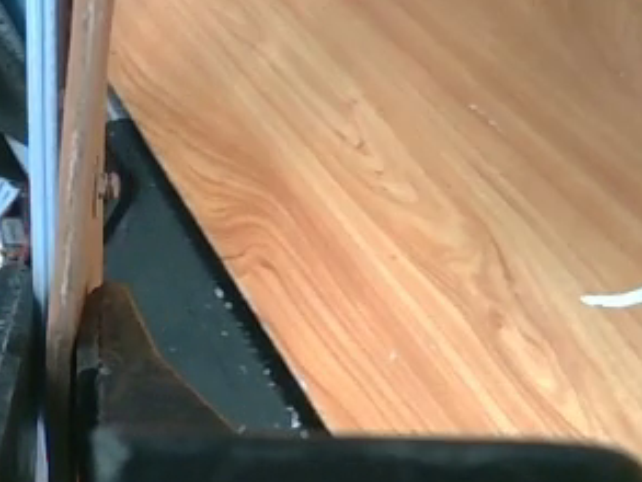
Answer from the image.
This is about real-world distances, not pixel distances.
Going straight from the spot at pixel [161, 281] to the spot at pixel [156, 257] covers 1.3 centimeters.
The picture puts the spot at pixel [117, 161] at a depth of 47.6 centimeters.
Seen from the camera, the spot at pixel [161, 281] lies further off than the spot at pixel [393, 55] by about 7.9 centimeters.
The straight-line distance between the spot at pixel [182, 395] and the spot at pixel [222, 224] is 31.6 centimeters.
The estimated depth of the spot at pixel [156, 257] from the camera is 43.8 centimeters.
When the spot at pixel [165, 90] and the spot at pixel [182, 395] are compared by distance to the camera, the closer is the spot at pixel [182, 395].
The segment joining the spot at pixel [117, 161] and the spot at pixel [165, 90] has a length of 4.7 centimeters.
